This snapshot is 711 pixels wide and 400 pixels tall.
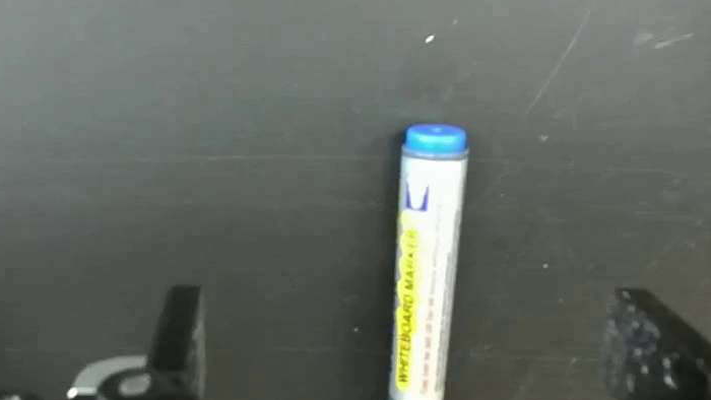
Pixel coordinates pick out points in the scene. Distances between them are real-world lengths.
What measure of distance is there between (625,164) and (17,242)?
19.2cm

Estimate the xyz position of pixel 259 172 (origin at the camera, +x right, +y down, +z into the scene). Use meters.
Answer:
(-0.029, -0.009, 0.226)

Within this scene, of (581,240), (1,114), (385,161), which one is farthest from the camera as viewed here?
(581,240)

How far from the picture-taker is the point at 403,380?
244mm

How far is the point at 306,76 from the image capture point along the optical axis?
22.0 centimetres

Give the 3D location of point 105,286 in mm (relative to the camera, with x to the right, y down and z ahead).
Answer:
(-79, 27, 228)

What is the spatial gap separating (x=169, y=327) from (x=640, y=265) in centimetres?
18.2

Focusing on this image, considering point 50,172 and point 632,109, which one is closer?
point 50,172

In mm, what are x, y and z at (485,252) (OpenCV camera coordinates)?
(42, 17, 249)

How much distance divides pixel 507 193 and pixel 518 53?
0.143 ft

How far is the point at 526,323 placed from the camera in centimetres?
26.1

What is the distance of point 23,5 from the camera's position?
19.9 cm

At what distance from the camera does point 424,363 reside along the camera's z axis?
24.0 centimetres

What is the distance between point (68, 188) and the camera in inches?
8.52

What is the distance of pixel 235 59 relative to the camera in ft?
0.704

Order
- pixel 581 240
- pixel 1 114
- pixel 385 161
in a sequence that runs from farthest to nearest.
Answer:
pixel 581 240 > pixel 385 161 > pixel 1 114

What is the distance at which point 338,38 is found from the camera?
21.9 cm

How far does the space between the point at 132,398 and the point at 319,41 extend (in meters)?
0.135

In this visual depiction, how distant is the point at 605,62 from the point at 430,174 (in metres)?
0.066

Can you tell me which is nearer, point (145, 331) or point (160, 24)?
point (160, 24)

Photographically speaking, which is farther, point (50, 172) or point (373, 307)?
point (373, 307)

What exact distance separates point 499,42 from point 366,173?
0.054 metres

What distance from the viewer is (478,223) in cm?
24.5
